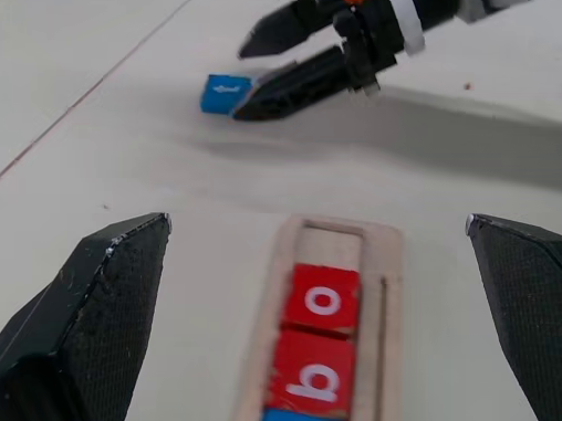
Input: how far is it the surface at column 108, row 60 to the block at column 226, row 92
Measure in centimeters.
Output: About 11.2 cm.
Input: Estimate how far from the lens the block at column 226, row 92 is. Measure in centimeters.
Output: About 28.7 cm.
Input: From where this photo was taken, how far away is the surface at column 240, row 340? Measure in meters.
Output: About 0.192 m.
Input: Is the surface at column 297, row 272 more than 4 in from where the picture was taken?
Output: Yes.
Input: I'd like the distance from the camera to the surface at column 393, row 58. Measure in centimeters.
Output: About 24.1 cm.
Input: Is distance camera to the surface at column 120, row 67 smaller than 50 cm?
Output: Yes.
